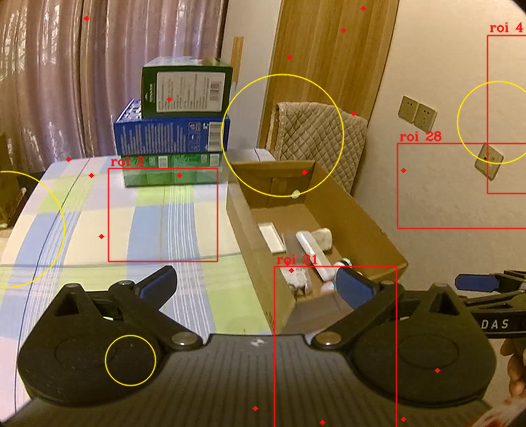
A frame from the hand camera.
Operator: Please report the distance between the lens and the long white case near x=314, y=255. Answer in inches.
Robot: 17.7
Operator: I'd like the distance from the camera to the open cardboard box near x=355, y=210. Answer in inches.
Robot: 17.8
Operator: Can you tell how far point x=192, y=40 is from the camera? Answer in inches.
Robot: 46.9
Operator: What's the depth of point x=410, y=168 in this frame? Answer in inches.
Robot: 31.4
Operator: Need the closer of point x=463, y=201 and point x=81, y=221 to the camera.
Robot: point x=81, y=221
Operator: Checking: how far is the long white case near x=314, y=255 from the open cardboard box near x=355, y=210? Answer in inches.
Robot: 4.6
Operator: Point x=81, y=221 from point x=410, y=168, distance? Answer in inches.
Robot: 41.7
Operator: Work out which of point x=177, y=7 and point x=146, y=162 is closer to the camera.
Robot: point x=146, y=162
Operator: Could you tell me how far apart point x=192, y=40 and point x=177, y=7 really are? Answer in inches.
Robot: 9.9
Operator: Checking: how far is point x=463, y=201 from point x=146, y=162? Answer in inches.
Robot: 37.5
